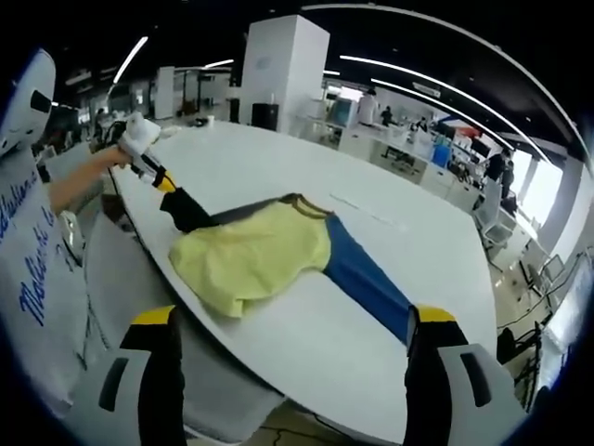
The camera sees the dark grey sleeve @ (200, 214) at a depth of 42.4 centimetres.
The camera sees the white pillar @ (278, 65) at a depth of 224.7 centimetres.
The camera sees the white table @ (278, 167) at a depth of 83.3 centimetres.
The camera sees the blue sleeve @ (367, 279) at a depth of 40.0 centimetres.
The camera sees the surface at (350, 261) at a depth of 44.1 centimetres.
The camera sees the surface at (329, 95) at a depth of 500.8 centimetres.
